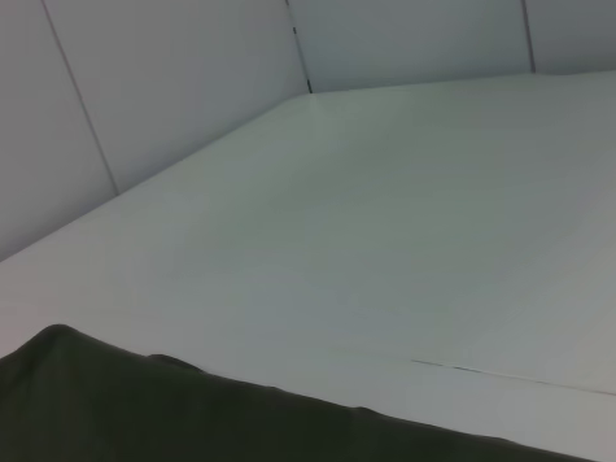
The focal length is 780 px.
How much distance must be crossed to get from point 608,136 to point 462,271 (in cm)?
26.7

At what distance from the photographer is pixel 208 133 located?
1122mm

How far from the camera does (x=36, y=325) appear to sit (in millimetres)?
701

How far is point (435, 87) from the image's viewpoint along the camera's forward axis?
107.3 cm

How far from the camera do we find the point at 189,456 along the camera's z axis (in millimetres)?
446

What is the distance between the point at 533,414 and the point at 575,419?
0.069 ft

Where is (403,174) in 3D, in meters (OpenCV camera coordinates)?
(0.098, -0.058, 0.795)

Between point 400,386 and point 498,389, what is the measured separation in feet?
0.193

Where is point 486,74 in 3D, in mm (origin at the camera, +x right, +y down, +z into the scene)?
(240, -209, 1040)

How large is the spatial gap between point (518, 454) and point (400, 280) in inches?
8.66

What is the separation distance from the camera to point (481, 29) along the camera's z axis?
1010mm

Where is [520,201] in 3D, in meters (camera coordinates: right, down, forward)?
(0.179, -0.024, 0.654)

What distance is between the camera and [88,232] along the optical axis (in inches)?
35.48

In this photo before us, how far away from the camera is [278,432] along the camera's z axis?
0.444 m

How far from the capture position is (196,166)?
3.396 feet

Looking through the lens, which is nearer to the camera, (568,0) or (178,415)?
(178,415)

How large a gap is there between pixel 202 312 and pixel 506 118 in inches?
17.01

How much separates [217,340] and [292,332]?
6.0 cm

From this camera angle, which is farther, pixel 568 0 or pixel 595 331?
pixel 568 0

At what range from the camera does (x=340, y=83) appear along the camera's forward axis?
3.960 feet

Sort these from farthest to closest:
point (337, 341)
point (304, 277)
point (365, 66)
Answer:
point (365, 66)
point (304, 277)
point (337, 341)

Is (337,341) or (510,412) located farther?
(337,341)

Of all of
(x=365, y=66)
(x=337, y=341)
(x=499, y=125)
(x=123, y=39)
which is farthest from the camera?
(x=365, y=66)
